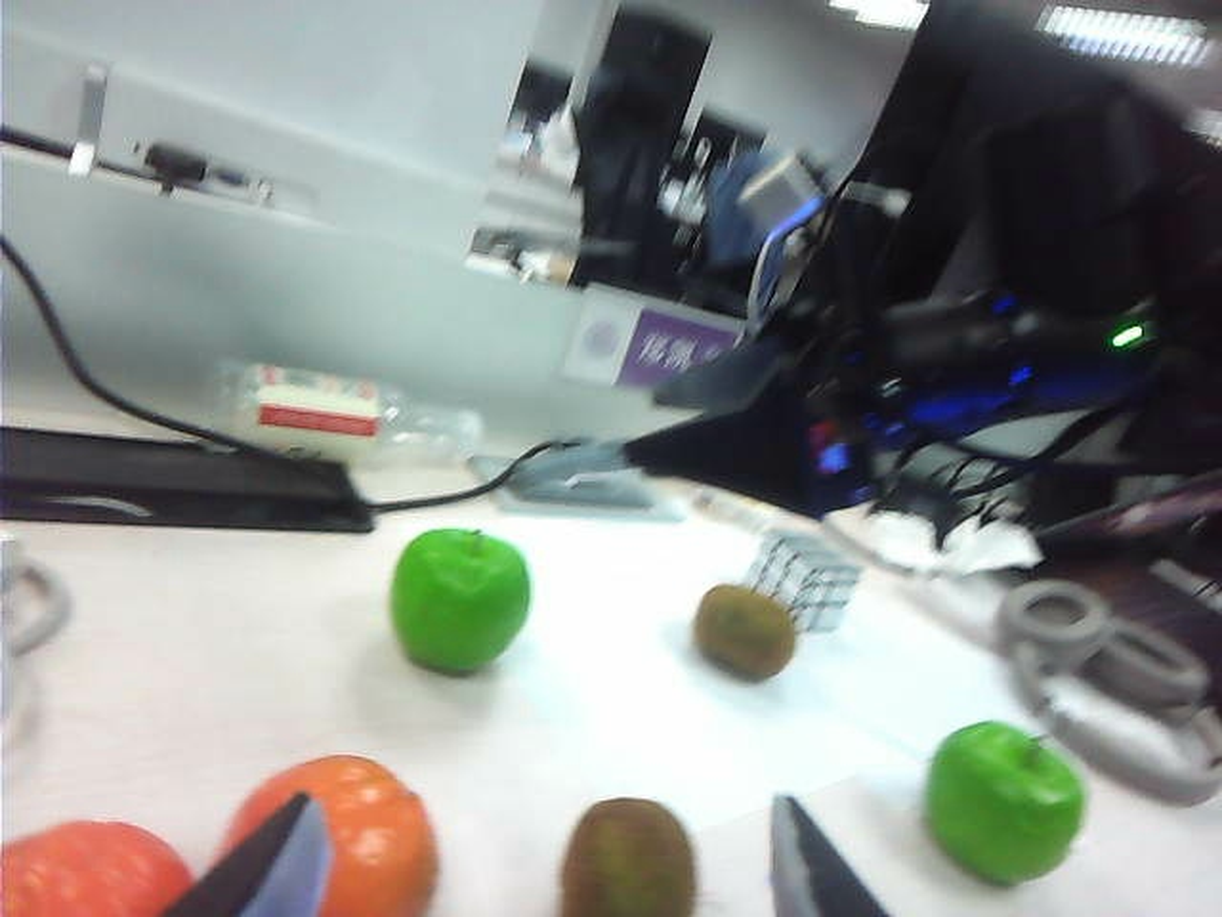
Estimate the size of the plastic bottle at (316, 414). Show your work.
True size ≈ 19.8 cm
Opposite edges: (222, 399), (478, 441)
Size in pixels = √((478 − 222)² + (441 − 399)²) = 259 px
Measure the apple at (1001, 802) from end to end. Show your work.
True size ≈ 7.9 cm
Opposite edges: (969, 868), (1033, 738)
Size in pixels = √((1033 − 969)² + (868 − 738)²) = 145 px
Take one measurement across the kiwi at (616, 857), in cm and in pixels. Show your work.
True size ≈ 5.2 cm
Opposite edges: (566, 857), (692, 857)
Size in pixels = 692 − 566 = 126 px
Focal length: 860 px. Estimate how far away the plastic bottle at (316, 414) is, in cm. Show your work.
Depth = focal length × true size ÷ size in pixels = 860 × 19.8 ÷ 259 = 65.7 cm
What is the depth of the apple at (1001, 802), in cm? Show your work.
Depth = focal length × true size ÷ size in pixels = 860 × 7.9 ÷ 145 = 46.9 cm
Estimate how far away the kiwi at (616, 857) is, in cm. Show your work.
Depth = focal length × true size ÷ size in pixels = 860 × 5.2 ÷ 126 = 35.5 cm
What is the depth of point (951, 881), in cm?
46.7
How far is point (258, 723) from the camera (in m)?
0.408
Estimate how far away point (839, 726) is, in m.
0.566
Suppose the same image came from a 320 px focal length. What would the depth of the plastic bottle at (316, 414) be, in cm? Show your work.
Depth = focal length × true size ÷ size in pixels = 320 × 19.8 ÷ 259 = 24.5 cm
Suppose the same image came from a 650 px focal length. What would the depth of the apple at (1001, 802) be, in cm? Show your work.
Depth = focal length × true size ÷ size in pixels = 650 × 7.9 ÷ 145 = 35.4 cm
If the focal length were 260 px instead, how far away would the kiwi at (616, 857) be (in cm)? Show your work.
Depth = focal length × true size ÷ size in pixels = 260 × 5.2 ÷ 126 = 10.7 cm
